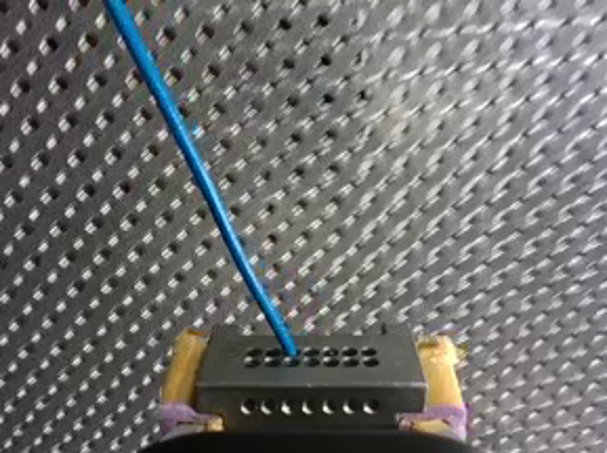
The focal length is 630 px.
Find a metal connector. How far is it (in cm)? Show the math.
Pixel: (309, 376)
Opposite edges: (196, 378), (423, 378)
Apparent size = 423 - 196 = 227 px
True size ≈ 4.1 cm
Distance = focal length · true size / apparent size = 630 · 4.1 / 227 = 11.4 cm
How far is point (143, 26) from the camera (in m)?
0.33
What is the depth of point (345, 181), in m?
0.36
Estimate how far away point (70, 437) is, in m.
0.43
